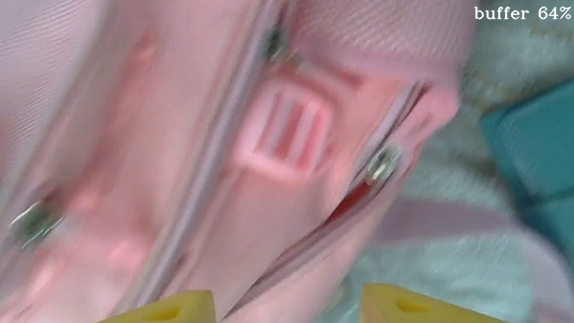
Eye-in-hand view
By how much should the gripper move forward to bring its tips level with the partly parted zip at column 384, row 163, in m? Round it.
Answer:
Approx. 0.08 metres
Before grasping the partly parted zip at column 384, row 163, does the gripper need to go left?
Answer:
No
